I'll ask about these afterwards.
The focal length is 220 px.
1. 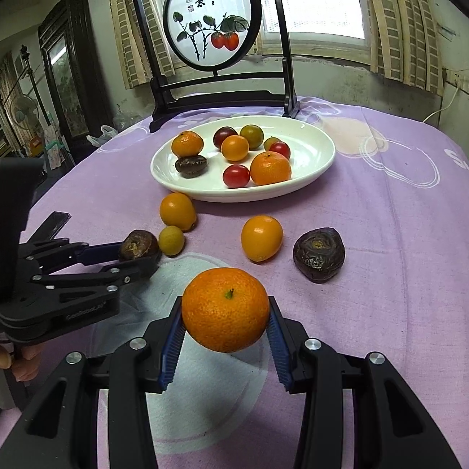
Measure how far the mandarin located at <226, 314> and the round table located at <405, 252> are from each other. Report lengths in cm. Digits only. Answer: 19.0
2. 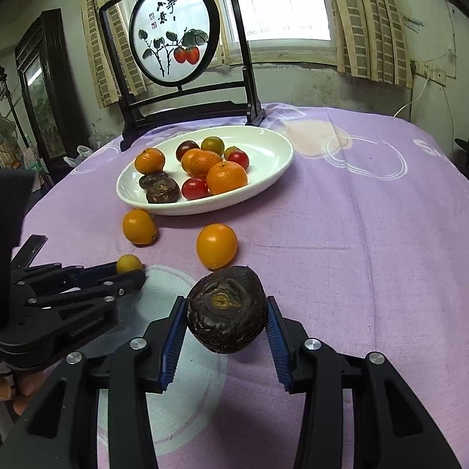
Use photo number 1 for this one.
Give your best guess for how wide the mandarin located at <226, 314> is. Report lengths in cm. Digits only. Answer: 4.2
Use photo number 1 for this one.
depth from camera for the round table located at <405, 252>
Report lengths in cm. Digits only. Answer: 16.4
